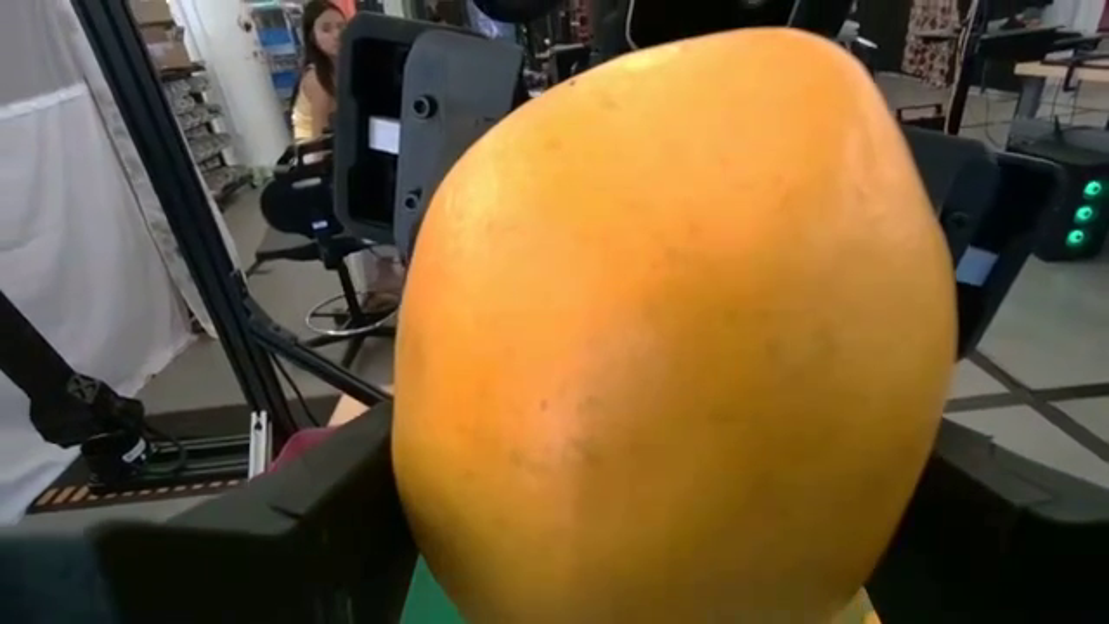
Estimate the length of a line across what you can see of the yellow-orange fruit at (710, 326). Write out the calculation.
True size ≈ 6.8 cm
Endpoints: (401, 326), (953, 326)
Size in pixels = 953 - 401 = 552 px
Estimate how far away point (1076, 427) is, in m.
1.835
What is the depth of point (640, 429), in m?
0.061
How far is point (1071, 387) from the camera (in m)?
2.000
